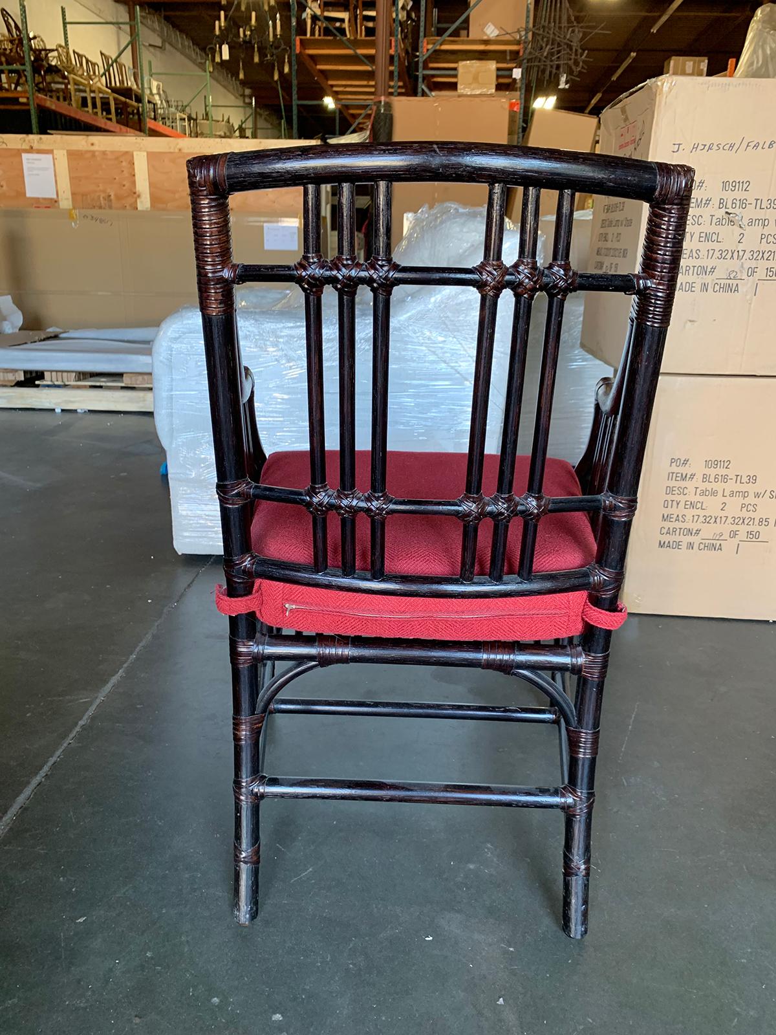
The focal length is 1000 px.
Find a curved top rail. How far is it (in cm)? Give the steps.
Position in the image: (445, 167)
Endpoints: (189, 163), (689, 175)
Apparent span = sqrt((689 - 189)**2 + (175 - 163)**2) = 500 px
Actual span ~ 53.3 cm
Distance = focal length * actual span / apparent span = 1000 * 53.3 / 500 = 106.6 cm
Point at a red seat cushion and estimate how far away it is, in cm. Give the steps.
Position in the image: (419, 554)
Endpoints: (255, 548), (590, 560)
Apparent span = sqrt((590 - 255)**2 + (560 - 548)**2) = 335 px
Actual span ~ 43.6 cm
Distance = focal length * actual span / apparent span = 1000 * 43.6 / 335 = 130.1 cm
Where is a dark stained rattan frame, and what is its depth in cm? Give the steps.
Position in the image: (319, 498)
Endpoints: (412, 796), (449, 144)
Apparent span = sqrt((449 - 412)**2 + (796 - 144)**2) = 653 px
Actual span ~ 78.7 cm
Distance = focal length * actual span / apparent span = 1000 * 78.7 / 653 = 120.5 cm
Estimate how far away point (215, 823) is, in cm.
162.7
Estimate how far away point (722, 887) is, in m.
1.515
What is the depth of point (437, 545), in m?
1.272
